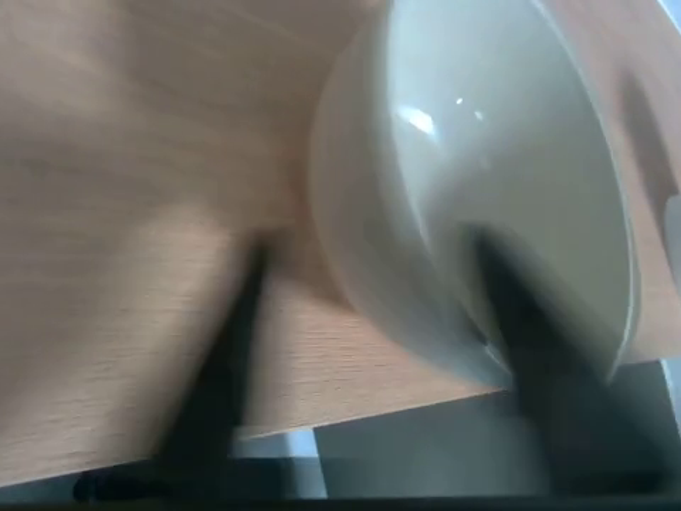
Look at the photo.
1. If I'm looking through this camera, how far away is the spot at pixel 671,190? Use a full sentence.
In this image, the depth of the spot at pixel 671,190 is roughly 0.569 m.
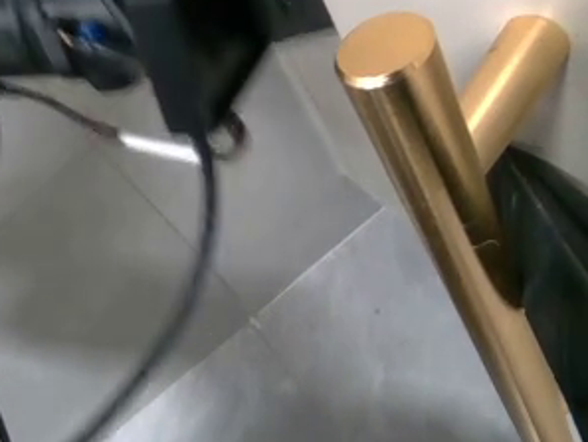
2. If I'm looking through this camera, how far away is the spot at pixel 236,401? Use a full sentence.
In this image, the depth of the spot at pixel 236,401 is roughly 0.901 m.
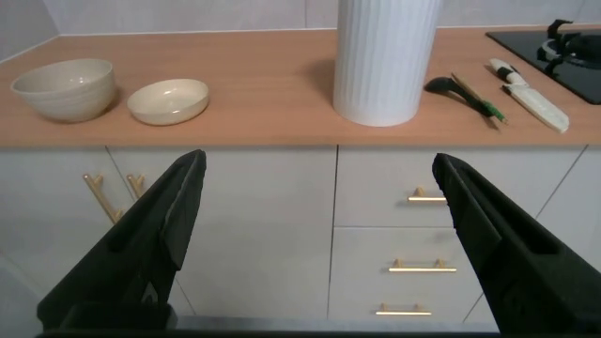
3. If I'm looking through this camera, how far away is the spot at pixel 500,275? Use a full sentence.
In this image, the depth of the spot at pixel 500,275 is roughly 0.081 m.
